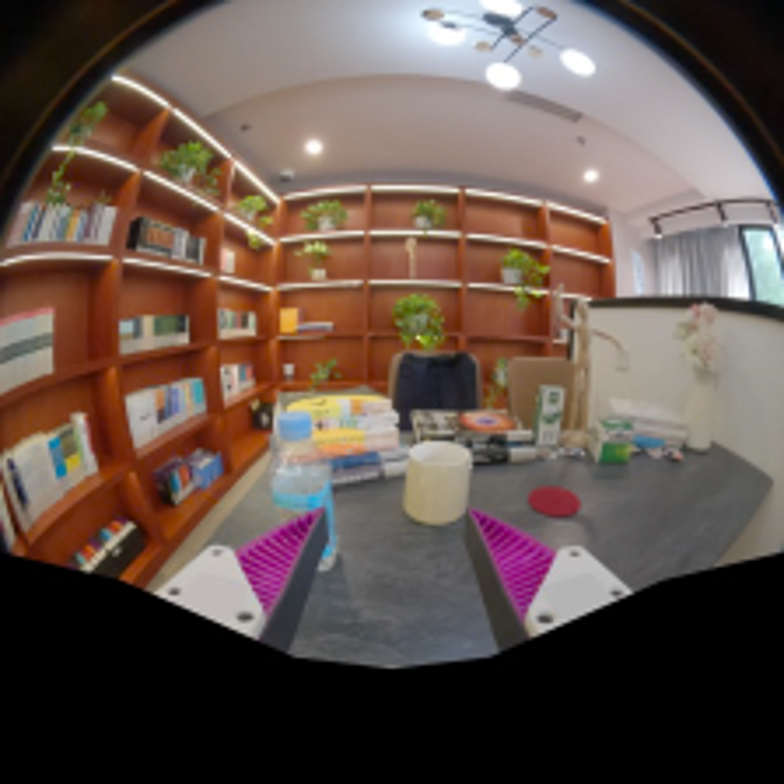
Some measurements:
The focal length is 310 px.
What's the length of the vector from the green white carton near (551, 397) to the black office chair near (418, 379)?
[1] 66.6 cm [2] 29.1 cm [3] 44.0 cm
[1]
